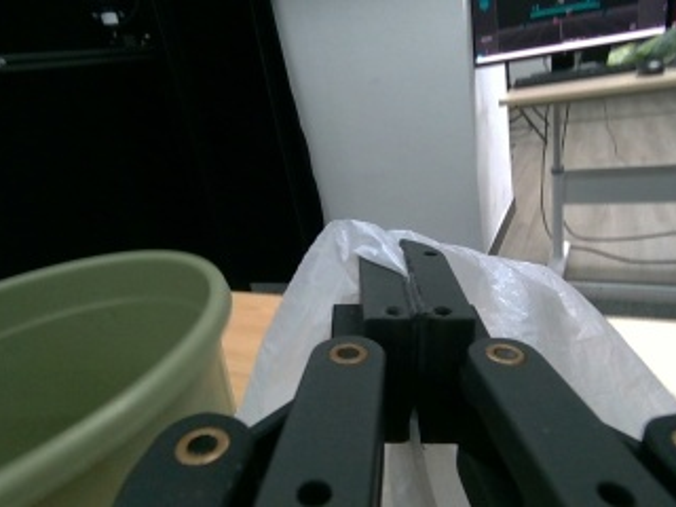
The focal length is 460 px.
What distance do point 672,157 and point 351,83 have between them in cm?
211.4

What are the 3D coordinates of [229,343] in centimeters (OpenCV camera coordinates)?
(-13.1, 10.9, 56.6)

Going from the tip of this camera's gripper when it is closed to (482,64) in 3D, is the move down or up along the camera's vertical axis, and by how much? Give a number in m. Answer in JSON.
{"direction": "up", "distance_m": 0.679}

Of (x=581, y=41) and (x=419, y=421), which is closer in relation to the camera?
(x=419, y=421)

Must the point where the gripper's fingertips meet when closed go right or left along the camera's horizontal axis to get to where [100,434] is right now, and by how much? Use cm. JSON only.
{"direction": "left", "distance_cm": 9.6}

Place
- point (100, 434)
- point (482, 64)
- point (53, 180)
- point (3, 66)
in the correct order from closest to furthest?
point (100, 434) < point (3, 66) < point (53, 180) < point (482, 64)

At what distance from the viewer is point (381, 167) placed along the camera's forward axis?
1857 mm

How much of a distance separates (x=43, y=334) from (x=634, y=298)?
68.59 inches

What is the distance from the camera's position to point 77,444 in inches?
6.22

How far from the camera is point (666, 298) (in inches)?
58.92

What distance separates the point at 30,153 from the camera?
1.259m

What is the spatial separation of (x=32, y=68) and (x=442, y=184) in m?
1.340

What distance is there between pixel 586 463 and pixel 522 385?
0.57 inches

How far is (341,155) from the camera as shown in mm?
1903

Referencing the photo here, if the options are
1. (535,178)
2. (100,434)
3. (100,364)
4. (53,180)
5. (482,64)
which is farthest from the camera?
(535,178)

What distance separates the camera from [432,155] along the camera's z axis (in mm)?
1758

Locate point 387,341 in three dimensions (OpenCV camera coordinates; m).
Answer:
(0.009, 0.016, 0.082)

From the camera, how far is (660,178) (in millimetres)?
1538

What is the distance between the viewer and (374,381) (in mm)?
65

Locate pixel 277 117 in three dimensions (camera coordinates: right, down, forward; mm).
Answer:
(-196, -452, 1532)

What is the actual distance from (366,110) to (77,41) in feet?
3.170

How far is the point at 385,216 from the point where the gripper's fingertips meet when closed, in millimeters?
1845

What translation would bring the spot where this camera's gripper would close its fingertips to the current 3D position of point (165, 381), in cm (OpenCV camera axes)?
(-8.2, 4.5, 7.4)

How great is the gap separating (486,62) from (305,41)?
68.7 cm

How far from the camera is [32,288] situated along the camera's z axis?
30.0cm

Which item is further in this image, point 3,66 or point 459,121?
point 459,121

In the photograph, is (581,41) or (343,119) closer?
(581,41)
